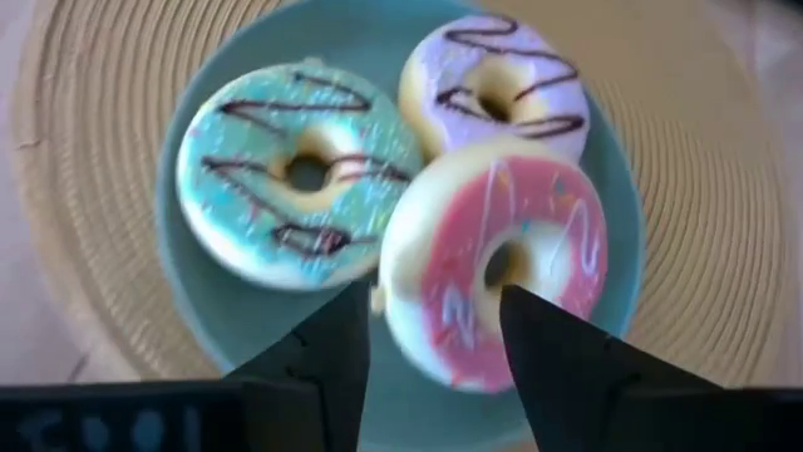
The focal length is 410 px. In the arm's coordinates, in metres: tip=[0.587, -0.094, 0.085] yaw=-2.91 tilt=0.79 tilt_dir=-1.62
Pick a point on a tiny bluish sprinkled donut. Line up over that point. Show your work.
Tiny bluish sprinkled donut: pixel (294, 237)
Going straight down, the gripper lands at: (434, 306)
Offset right in the image: about -0.040 m
Offset up in the image: about 0.022 m
Image right, in the arm's axes = (cos(yaw), sin(yaw)) = (cos(-2.91), sin(-2.91)) = (-0.973, -0.230)
Image up, in the arm's axes = (-sin(yaw), cos(yaw)) = (0.230, -0.973)
Move = offset right * image right + offset up * image up = -0.040 * (-0.973, -0.230) + 0.022 * (0.230, -0.973) = (0.044, -0.012) m
Goal = tip + move = (0.587, -0.094) + (0.044, -0.012) = (0.631, -0.106) m
Length of the move = sqrt(0.044^2 + (-0.012)^2) = 0.046 m
Lined up already (within 0.02 m)? 0.046 >= 0.02, so no
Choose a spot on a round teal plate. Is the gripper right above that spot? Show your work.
Round teal plate: pixel (360, 33)
Going straight down, the gripper lands at: (434, 306)
Offset right in the image: about -0.022 m
Offset up in the image: about 0.123 m
Image right, in the arm's axes = (cos(yaw), sin(yaw)) = (cos(-2.91), sin(-2.91)) = (-0.973, -0.230)
Image up, in the arm's axes = (-sin(yaw), cos(yaw)) = (0.230, -0.973)
Move = offset right * image right + offset up * image up = -0.022 * (-0.973, -0.230) + 0.123 * (0.230, -0.973) = (0.050, -0.115) m
Goal = tip + move = (0.587, -0.094) + (0.050, -0.115) = (0.637, -0.209) m
Length of the move = sqrt(0.050^2 + (-0.115)^2) = 0.125 m
Lined up (within 0.02 m)? 0.125 >= 0.02, so no
